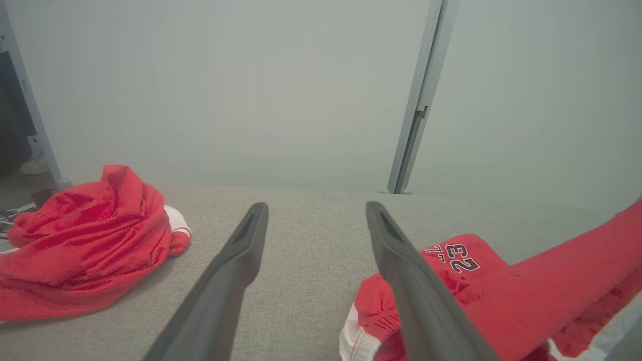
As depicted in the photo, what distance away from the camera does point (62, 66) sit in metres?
0.53

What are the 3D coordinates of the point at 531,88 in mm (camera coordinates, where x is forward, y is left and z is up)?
(662, -580, 238)

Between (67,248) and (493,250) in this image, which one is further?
(493,250)

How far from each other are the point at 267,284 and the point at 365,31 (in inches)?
22.75

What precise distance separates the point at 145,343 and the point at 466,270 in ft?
0.98

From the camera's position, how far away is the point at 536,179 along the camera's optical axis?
0.78 meters

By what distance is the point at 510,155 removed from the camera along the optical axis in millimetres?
742

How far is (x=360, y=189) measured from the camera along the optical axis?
29.39 inches

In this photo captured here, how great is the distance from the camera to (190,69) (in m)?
0.57

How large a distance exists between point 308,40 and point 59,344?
61.6 centimetres

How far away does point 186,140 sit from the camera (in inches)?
24.84

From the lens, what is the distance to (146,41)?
0.53 metres

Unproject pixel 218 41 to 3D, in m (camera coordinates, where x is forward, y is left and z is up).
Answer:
(0.550, 0.226, 0.298)

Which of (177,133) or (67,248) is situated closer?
(67,248)

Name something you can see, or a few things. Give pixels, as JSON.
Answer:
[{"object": "garment", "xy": [501, 296]}]

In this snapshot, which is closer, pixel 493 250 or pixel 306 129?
pixel 493 250

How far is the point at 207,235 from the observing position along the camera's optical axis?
29.6 cm

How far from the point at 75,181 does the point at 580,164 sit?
4.924ft
